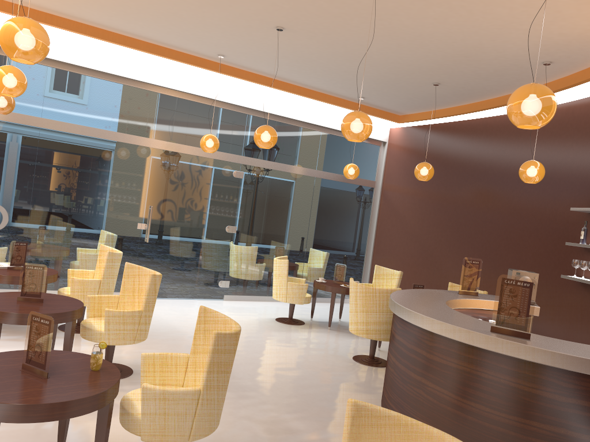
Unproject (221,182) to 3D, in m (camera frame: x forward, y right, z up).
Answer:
(9.05, -1.30, 0.69)

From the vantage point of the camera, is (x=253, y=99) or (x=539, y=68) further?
(x=253, y=99)

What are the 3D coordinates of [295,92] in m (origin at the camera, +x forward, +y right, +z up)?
(9.09, 0.02, 2.28)

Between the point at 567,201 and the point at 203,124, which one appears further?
the point at 203,124

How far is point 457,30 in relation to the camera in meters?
5.69

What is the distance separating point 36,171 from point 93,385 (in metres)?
5.68

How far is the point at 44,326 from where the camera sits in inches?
111

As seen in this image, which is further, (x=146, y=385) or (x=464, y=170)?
(x=464, y=170)

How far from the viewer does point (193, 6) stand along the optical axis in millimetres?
6009

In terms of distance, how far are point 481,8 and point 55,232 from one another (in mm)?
6477

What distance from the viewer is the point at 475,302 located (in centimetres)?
536

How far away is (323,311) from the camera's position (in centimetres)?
947

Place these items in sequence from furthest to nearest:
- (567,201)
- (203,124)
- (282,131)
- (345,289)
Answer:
(282,131) → (203,124) → (345,289) → (567,201)

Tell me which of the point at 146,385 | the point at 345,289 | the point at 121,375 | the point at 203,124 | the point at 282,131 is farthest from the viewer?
the point at 282,131

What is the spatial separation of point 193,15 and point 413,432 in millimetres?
5702

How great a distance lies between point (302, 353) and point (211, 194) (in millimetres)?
3644

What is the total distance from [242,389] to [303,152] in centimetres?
583

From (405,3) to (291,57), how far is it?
103 inches

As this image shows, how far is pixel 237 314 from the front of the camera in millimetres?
8242

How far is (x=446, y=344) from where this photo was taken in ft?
12.3

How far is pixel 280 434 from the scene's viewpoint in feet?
13.2

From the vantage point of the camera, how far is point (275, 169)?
959 centimetres

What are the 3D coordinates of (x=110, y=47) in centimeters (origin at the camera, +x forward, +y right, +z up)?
(778, -281, 264)
